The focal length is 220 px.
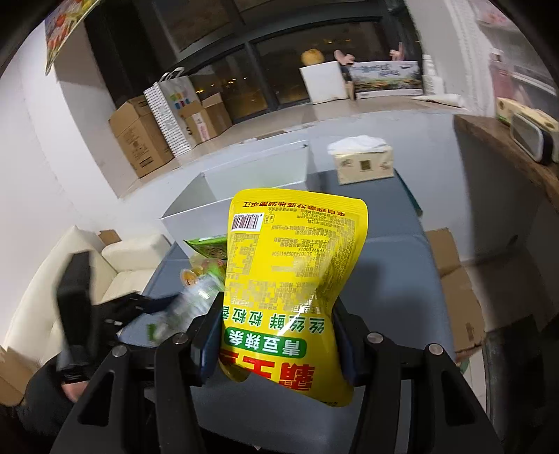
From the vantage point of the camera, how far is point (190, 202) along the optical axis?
470 millimetres

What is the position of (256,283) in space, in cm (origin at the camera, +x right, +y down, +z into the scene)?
(-0.8, 1.9, 9.4)

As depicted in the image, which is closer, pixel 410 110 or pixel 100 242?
pixel 410 110

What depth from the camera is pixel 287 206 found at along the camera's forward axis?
0.341 feet

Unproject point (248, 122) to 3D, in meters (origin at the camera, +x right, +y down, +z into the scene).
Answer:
(-0.124, -0.557, 0.895)

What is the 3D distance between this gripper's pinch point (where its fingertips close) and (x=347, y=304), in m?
0.164

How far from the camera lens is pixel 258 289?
0.305 feet

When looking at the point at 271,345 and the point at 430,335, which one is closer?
the point at 271,345

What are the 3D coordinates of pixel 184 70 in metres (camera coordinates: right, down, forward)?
(-0.489, -0.927, 0.810)

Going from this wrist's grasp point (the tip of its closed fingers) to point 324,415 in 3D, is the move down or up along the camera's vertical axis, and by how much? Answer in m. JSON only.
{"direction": "down", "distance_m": 0.145}

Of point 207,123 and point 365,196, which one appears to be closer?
point 365,196

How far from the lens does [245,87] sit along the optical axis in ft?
2.984

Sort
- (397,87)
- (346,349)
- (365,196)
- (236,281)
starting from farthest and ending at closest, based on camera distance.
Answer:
(397,87) → (365,196) → (236,281) → (346,349)

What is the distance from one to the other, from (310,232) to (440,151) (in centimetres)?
65.9

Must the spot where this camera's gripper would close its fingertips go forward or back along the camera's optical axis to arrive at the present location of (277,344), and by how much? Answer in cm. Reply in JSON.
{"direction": "back", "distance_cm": 4.5}

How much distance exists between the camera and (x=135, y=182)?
91.0 cm

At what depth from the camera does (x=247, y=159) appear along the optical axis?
18.82 inches

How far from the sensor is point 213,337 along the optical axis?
0.081 meters

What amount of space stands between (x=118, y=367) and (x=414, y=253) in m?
0.343

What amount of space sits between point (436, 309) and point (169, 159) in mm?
1112

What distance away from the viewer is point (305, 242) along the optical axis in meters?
0.096

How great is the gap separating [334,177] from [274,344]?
493 mm

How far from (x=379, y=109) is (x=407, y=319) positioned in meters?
0.554

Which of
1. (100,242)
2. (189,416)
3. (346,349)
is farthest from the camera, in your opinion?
(100,242)

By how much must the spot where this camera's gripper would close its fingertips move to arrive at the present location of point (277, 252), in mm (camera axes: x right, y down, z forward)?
(0, -32, -33)

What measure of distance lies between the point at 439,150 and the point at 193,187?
705mm

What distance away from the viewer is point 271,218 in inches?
4.02
